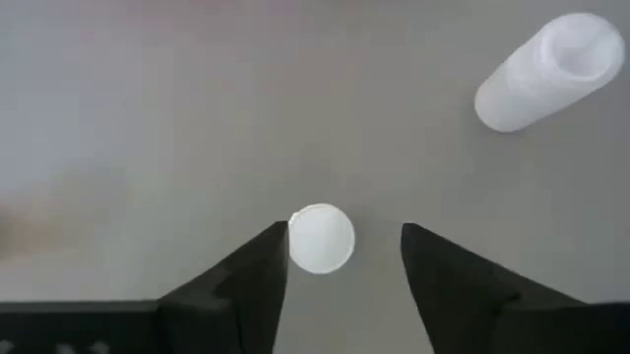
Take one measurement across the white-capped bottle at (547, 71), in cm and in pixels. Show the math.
Real span ≈ 3.0 cm
Opposite edges: (529, 40), (566, 105)
Apparent span = √((566 − 529)² + (105 − 40)²) = 75 px
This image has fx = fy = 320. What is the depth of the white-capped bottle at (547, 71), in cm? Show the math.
Depth = focal length × real span / apparent span = 320 × 3.0 / 75 = 12.8 cm
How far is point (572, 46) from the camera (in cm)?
12.1
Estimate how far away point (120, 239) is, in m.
0.190
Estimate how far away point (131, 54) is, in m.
0.201
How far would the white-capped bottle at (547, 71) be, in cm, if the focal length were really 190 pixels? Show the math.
Depth = focal length × real span / apparent span = 190 × 3.0 / 75 = 7.6 cm
